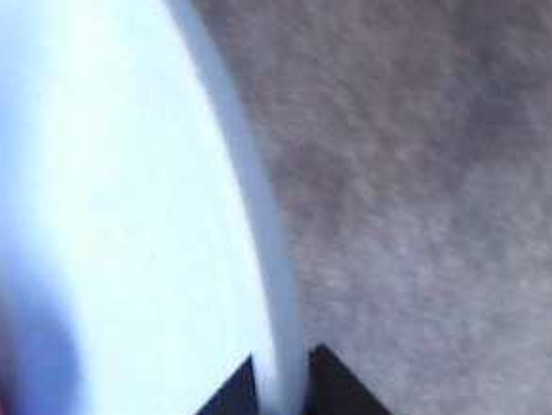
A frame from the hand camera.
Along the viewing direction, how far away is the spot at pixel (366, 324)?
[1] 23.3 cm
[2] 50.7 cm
1
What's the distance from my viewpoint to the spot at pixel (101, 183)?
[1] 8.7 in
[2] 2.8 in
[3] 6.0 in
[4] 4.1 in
3
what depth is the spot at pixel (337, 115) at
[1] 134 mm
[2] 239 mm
2
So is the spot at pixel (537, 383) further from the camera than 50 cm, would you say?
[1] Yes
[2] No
2
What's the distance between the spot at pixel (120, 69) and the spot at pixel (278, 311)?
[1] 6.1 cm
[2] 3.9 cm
1
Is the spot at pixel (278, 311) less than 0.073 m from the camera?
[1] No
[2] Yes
1
